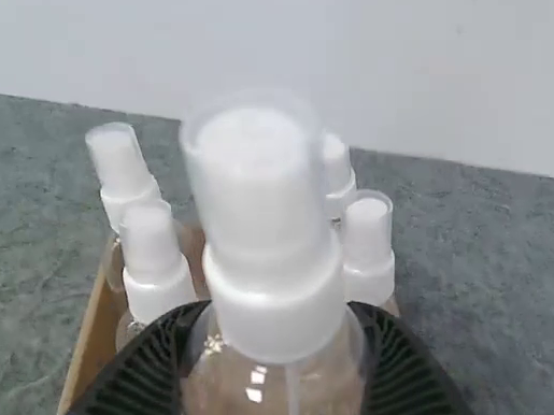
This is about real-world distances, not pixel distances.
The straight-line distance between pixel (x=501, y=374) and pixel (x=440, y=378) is 228 mm.
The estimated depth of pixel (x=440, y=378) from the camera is 91 mm.
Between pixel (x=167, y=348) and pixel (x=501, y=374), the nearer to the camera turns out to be pixel (x=167, y=348).
